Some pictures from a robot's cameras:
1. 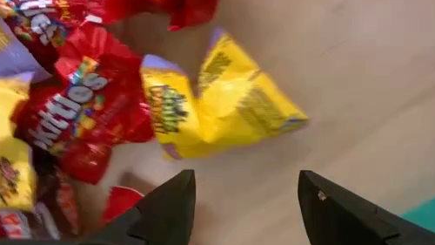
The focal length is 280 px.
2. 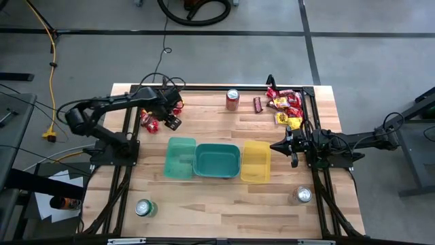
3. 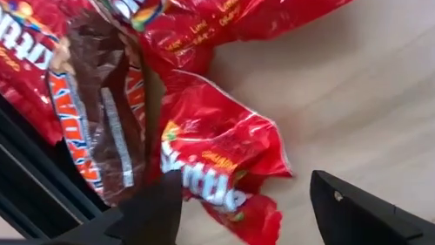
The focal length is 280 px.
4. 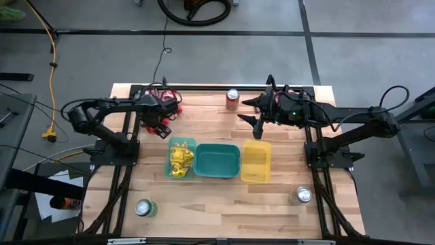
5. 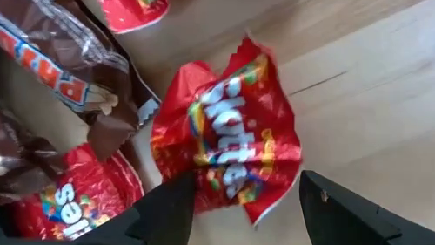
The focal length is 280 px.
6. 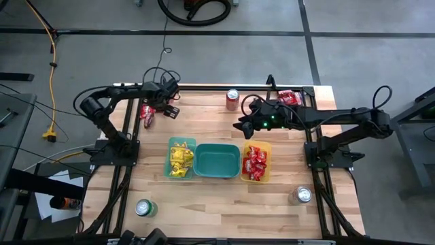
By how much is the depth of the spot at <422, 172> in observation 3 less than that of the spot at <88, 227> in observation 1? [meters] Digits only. 0.063
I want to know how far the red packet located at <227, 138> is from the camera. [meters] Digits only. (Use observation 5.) 0.092
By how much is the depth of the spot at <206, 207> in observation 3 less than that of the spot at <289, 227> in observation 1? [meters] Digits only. 0.053
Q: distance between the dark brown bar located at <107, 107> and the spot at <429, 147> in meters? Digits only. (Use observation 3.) 0.128
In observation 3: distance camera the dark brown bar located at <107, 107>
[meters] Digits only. 0.111
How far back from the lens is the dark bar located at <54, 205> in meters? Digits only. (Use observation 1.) 0.154
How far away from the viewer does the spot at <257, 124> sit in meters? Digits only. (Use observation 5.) 0.090
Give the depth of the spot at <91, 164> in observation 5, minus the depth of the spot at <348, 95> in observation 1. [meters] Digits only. -0.026
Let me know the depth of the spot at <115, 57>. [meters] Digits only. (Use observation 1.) 0.133
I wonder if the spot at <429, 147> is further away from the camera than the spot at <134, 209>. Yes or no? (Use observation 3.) Yes.
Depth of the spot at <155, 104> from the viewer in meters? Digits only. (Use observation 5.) 0.108
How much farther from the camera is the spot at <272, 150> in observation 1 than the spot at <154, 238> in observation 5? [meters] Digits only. 0.100
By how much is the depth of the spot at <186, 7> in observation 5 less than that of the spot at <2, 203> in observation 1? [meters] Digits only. 0.029
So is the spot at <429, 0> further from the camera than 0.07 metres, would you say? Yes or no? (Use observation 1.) Yes.
